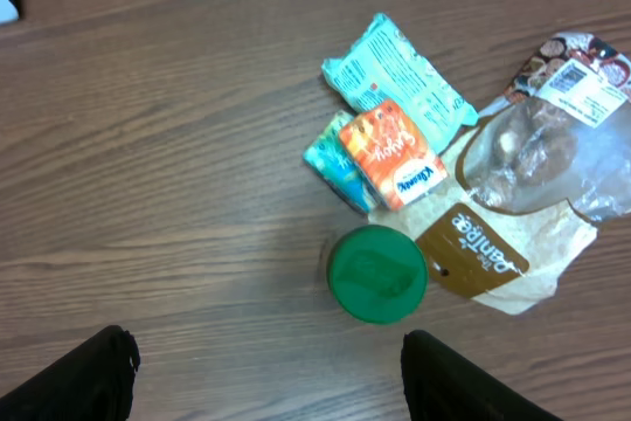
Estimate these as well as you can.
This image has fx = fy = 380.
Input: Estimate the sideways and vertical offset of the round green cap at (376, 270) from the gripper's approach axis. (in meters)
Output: right 0.067 m, then down 0.072 m
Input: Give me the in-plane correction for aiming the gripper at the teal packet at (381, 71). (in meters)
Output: right 0.084 m, then up 0.045 m
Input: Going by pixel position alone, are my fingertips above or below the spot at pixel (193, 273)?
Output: below
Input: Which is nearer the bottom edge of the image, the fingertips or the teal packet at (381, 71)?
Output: the fingertips
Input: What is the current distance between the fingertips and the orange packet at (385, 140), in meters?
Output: 0.223 m
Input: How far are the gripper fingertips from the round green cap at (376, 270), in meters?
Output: 0.173 m
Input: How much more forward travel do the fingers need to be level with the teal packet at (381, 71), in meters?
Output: 0.255 m
